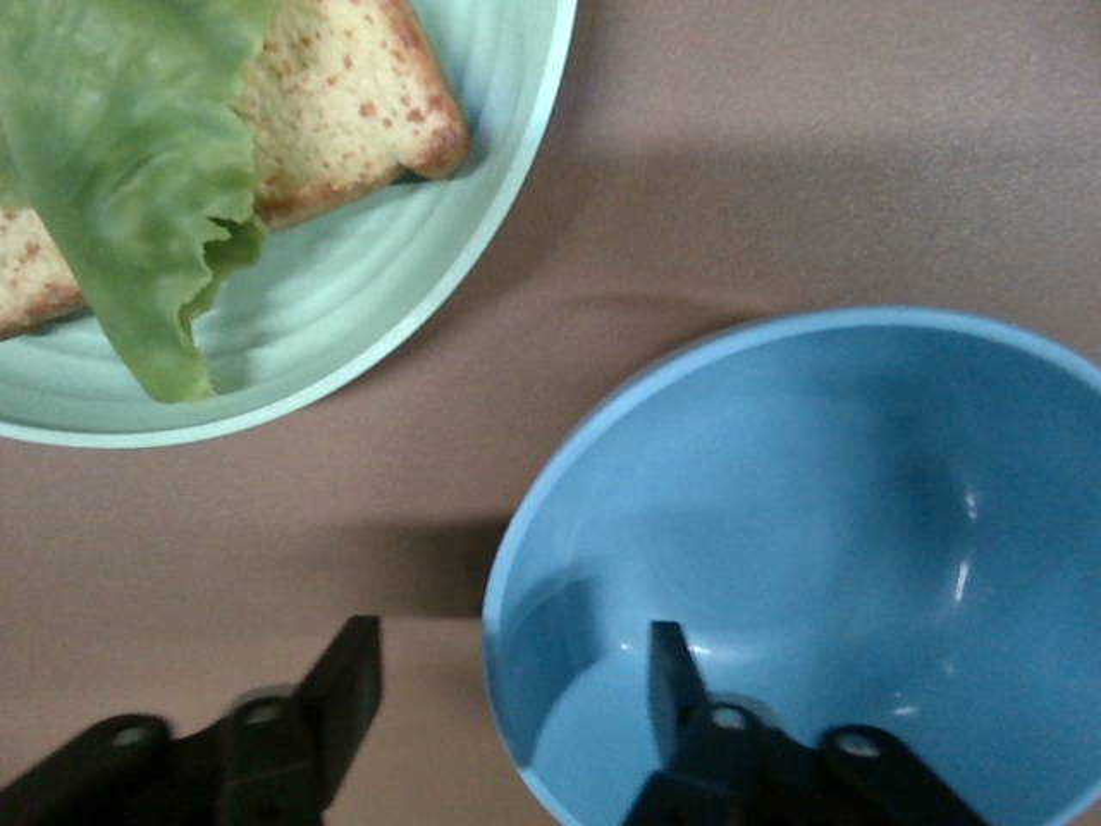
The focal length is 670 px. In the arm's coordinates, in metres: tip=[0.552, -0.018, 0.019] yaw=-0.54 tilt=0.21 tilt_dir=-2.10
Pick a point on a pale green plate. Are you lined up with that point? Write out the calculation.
Pale green plate: pixel (344, 310)
Where the gripper would land: (514, 672)
Offset right in the picture ≈ -0.035 m
Offset up in the picture ≈ 0.088 m
Picture right, in the arm's axes = (cos(yaw), sin(yaw)) = (cos(-0.54), sin(-0.54)) = (0.858, -0.514)
Picture up, in the arm's axes = (-sin(yaw), cos(yaw)) = (0.514, 0.858)
Move = offset right × picture right + offset up × picture up = -0.035 × (0.858, -0.514) + 0.088 × (0.514, 0.858) = (0.015, 0.093) m
Goal = tip + move = (0.552, -0.018) + (0.015, 0.093) = (0.567, 0.075) m
Distance to move = √(0.015² + 0.093²) = 0.094 m
Lined up (within 0.02 m)? 0.094 ≥ 0.02, so no
